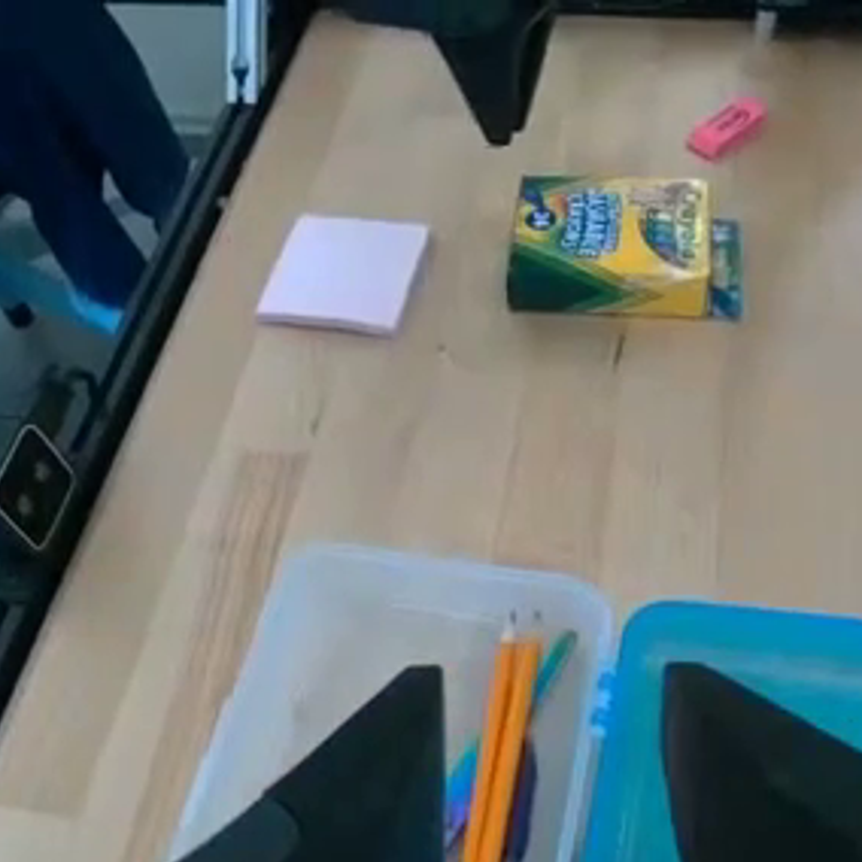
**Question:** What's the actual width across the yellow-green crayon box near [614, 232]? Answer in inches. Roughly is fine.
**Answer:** approximately 4 in

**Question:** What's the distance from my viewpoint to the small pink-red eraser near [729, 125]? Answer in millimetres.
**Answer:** approximately 565 mm

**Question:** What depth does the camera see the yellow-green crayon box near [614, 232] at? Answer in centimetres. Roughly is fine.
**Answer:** approximately 50 cm

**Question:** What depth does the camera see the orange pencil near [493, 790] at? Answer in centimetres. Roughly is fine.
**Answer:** approximately 36 cm

